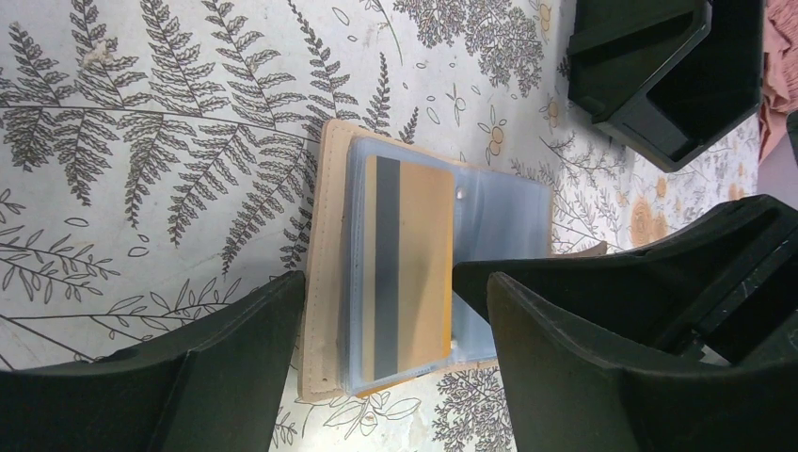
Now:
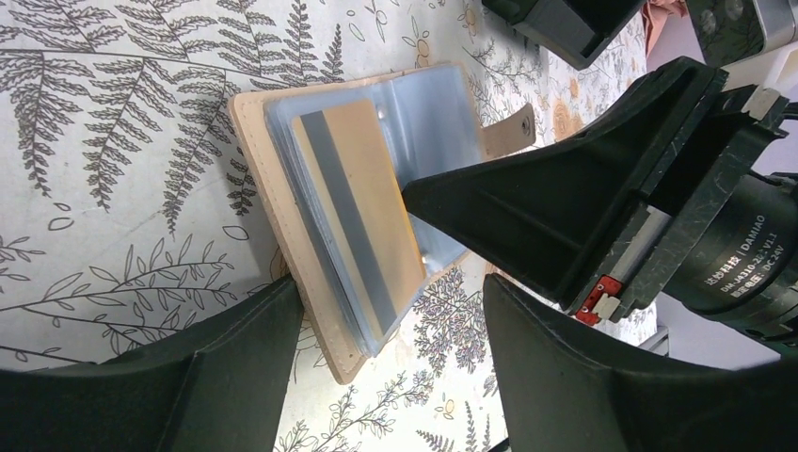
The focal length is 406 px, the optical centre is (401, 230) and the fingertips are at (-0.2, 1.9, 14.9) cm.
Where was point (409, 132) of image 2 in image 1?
[479, 219]
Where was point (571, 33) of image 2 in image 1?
[660, 137]
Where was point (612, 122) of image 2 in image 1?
[674, 247]
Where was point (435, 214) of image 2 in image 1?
[478, 298]
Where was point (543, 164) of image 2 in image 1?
[596, 274]
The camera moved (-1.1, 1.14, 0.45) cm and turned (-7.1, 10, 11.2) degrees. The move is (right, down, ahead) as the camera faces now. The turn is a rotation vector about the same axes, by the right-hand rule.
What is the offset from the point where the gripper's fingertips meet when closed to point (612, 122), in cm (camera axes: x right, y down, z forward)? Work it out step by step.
Match in image 1: (674, 247)
Lens distortion: small
With the camera's turn undone = (674, 247) rotated by (7.1, -10, -11.2) degrees = (577, 155)
Disparity in x = 577 − 612 = -35 px
Pixels from centre = 577 − 401 = 176 px
Depth = (focal length × move right − pixels from centre × move ahead) / disparity = (406 × (-1.1) − 176 × 0.45) / (-35) = (-446.6 − 79.2) / (-35) = -525.8 / (-35) = 15.0 cm
Right of the camera = (x − centre x) × depth / focal length = (612 − 401) × 15.0 / 406 = 7.8 cm
Down from the camera = (y − centre y) × depth / focal length = (122 − 230) × 15.0 / 406 = -4.0 cm
Offset = (right, down, depth) − fingertips = (7.8, -4.0, 15.0) − (-0.2, 1.9, 14.9) = (8.0, -5.9, 0.1) cm
Is that point where the fingertips would close? no
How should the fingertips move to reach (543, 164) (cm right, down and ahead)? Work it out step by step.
Match in image 1: (596, 274)
Lens distortion: small
With the camera's turn undone = (596, 274) rotated by (7.1, -10, -11.2) degrees = (515, 193)
Disparity in y = 193 − 164 = 29 px
Pixels from centre = 193 − 230 = -37 px
Depth = (focal length × move down − pixels from centre × move ahead) / disparity = (406 × 1.14 − (-37) × 0.45) / 29 = (462.84 − (-16.65)) / 29 = 479.49 / 29 = 16.5 cm
Right of the camera = (x − centre x) × depth / focal length = (543 − 401) × 16.5 / 406 = 5.8 cm
Down from the camera = (y − centre y) × depth / focal length = (164 − 230) × 16.5 / 406 = -2.7 cm
Offset = (right, down, depth) − fingertips = (5.8, -2.7, 16.5) − (-0.2, 1.9, 14.9) = (6.0, -4.6, 1.6) cm
Is that point where the fingertips would close? no
